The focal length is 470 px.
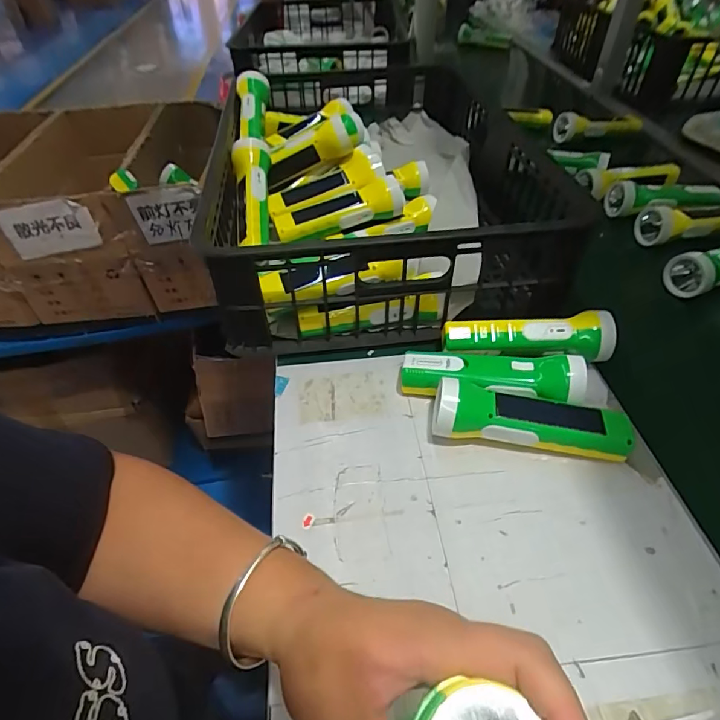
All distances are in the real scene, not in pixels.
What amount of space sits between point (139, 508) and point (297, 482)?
0.141 metres

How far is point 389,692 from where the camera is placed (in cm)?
17.6

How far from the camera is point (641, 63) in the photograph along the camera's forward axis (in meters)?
0.934

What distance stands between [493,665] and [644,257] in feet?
2.301

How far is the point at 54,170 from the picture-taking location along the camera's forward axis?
1047mm

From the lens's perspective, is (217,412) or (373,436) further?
(217,412)

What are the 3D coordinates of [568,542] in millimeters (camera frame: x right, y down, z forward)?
(162, 141, 362)

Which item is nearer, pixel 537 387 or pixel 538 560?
pixel 538 560

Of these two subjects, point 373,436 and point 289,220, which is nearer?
point 373,436

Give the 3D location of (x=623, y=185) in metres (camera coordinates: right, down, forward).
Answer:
(0.371, -0.246, 0.658)

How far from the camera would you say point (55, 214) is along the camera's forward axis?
2.339 ft

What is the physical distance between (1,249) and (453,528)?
80.0 centimetres

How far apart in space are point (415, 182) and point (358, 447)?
0.450 m

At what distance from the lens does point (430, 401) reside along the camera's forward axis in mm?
460

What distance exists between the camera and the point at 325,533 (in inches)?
14.75

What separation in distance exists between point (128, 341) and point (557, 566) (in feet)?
2.745

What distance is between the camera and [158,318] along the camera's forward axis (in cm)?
86.4

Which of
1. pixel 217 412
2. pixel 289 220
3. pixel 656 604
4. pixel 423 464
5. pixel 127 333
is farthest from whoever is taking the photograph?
pixel 217 412

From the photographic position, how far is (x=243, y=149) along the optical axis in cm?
61.3

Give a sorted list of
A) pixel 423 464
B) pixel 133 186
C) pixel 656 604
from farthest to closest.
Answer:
1. pixel 133 186
2. pixel 423 464
3. pixel 656 604

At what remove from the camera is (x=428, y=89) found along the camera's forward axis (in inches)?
28.44

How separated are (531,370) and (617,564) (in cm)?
16.9

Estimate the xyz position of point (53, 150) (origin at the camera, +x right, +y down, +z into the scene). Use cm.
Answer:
(-68.3, -46.8, 104.1)
